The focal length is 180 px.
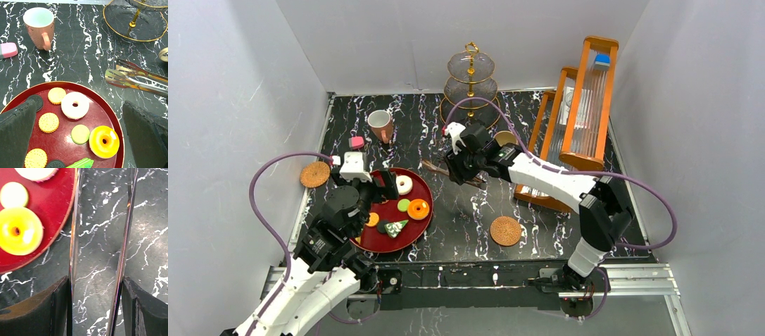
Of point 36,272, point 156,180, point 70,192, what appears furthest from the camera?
point 36,272

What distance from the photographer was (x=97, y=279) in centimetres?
27.6

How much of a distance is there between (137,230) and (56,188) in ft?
0.450

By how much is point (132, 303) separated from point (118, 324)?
0.206 m

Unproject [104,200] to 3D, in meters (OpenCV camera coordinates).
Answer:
(0.030, -0.076, 0.267)

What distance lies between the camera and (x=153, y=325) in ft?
0.174

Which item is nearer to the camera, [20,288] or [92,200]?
[92,200]

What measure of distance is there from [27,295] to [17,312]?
24.7cm

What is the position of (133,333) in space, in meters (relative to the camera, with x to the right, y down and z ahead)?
(0.025, 0.041, 0.087)

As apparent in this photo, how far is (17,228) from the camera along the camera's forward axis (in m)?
0.274

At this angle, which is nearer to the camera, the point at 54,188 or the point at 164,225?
the point at 164,225

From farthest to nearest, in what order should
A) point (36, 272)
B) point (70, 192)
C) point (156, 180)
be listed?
point (36, 272), point (70, 192), point (156, 180)

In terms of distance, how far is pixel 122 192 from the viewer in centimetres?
25.9

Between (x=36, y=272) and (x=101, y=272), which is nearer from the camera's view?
(x=101, y=272)

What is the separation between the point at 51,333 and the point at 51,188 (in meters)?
0.234

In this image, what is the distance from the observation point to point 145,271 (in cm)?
25.7

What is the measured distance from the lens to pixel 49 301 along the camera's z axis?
0.306 feet

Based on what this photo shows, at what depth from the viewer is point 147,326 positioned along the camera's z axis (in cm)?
6.0

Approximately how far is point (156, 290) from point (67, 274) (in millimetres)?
139

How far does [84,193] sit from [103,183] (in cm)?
3.1

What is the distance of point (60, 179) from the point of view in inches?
10.91

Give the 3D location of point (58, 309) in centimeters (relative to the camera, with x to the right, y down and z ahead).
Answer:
(-1.5, 3.4, 10.9)

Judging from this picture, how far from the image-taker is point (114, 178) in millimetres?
261
